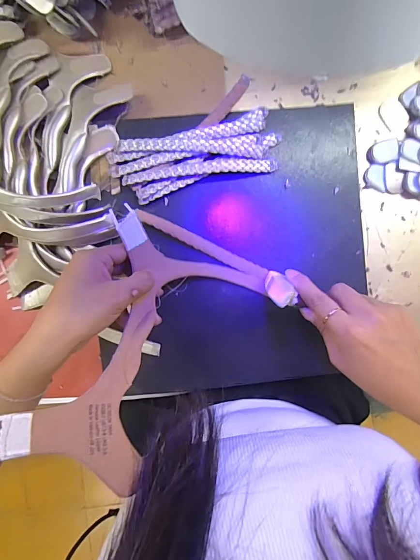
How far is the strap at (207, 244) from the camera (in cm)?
35.9
